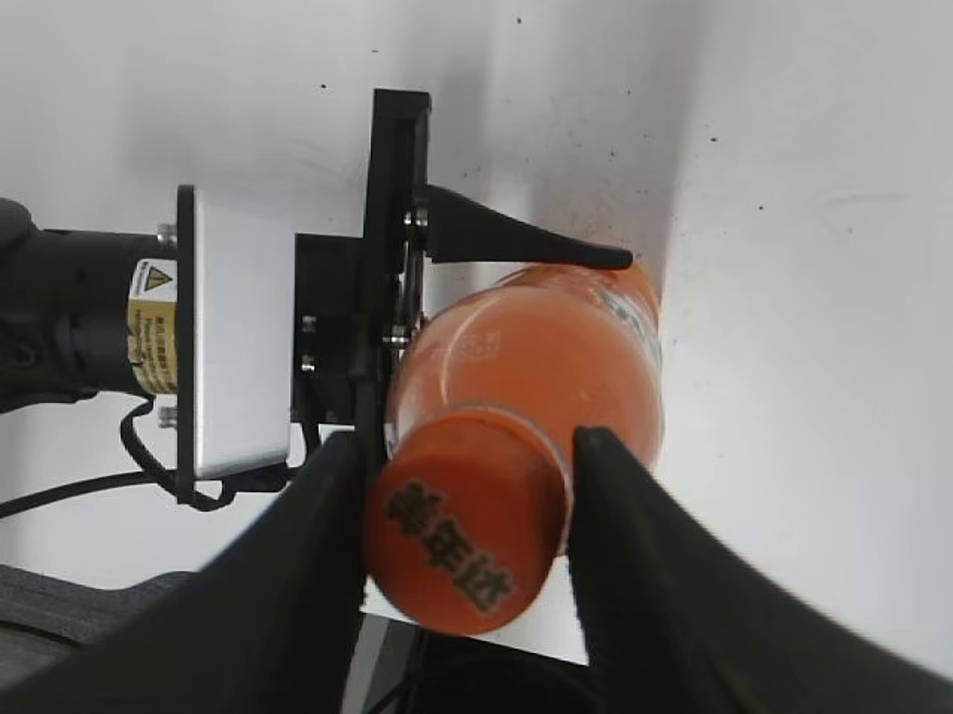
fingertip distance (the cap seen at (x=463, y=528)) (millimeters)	20
